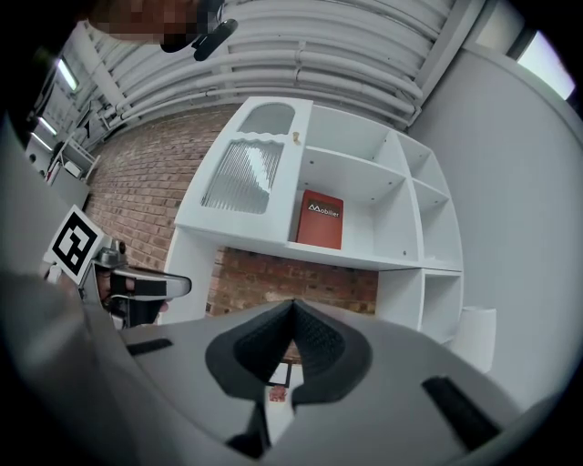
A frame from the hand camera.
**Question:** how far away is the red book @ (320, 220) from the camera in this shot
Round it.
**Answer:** 52 cm

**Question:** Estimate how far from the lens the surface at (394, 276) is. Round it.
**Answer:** 43 cm

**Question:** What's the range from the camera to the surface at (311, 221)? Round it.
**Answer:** 51 cm

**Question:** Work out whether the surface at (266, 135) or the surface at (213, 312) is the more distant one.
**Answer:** the surface at (213, 312)

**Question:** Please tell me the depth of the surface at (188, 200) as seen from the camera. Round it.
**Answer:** 31 cm

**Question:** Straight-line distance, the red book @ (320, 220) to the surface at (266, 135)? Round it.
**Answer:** 35 cm

